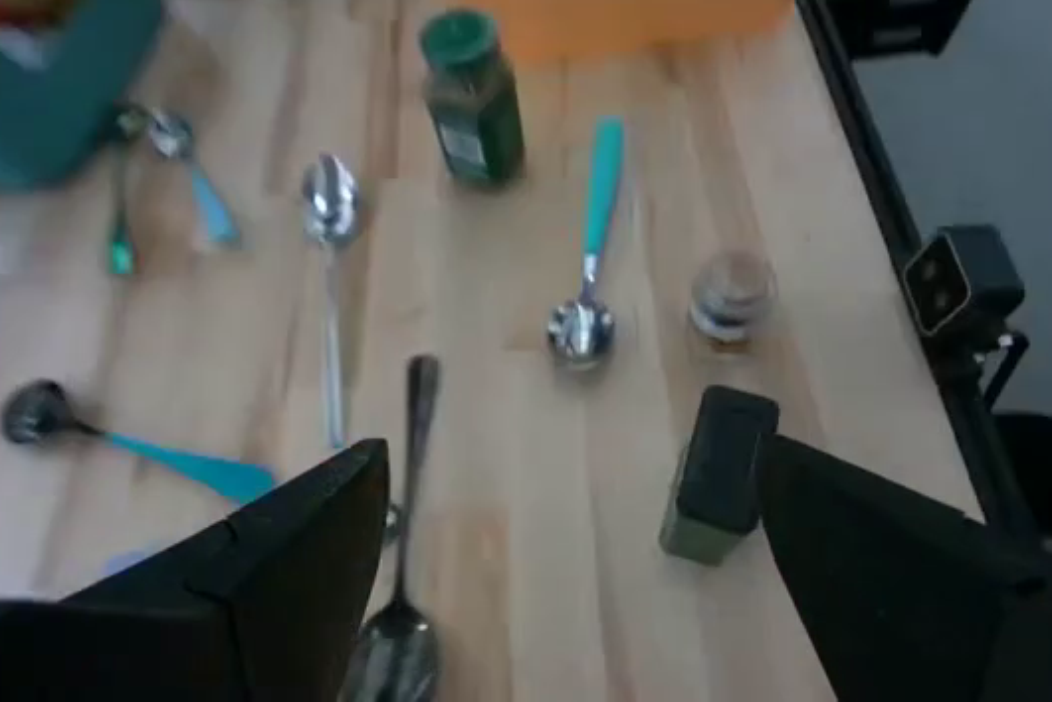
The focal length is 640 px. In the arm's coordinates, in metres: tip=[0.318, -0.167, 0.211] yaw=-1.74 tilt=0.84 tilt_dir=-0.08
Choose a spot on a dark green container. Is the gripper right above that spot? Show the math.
Dark green container: at (472, 86)
Going straight down, the gripper lands at: (586, 607)
Gap right in the image: about -0.048 m
Gap up in the image: about 0.261 m
Image right, in the arm's axes = (cos(yaw), sin(yaw)) = (cos(-1.74), sin(-1.74)) = (-0.168, -0.986)
Image up, in the arm's axes = (-sin(yaw), cos(yaw)) = (0.986, -0.168)
Move = gap right * image right + gap up * image up = -0.048 * (-0.168, -0.986) + 0.261 * (0.986, -0.168) = (0.265, 0.003) m
Goal = tip + move = (0.318, -0.167) + (0.265, 0.003) = (0.583, -0.164) m
Distance to move = sqrt(0.265^2 + 0.003^2) = 0.265 m
Lined up (within 0.02 m)? 0.265 >= 0.02, so no
